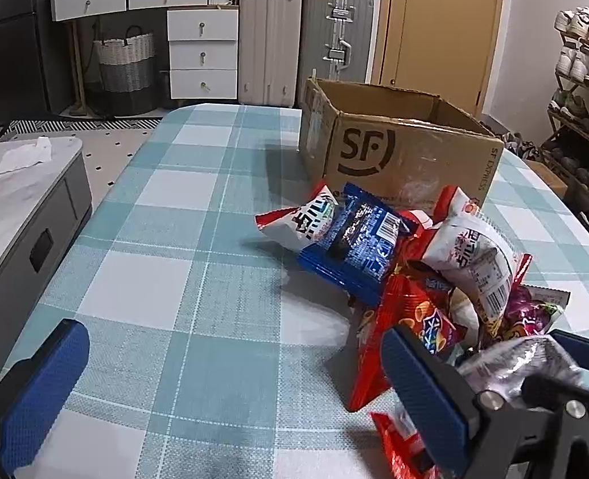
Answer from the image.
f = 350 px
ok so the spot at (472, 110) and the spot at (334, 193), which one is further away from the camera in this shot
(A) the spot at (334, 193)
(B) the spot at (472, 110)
B
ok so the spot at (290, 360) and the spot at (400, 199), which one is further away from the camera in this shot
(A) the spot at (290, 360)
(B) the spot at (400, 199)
B
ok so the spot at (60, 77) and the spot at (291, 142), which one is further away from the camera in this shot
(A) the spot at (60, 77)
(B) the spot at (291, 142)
A
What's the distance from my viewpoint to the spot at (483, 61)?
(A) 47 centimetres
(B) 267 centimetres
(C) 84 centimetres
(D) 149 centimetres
B
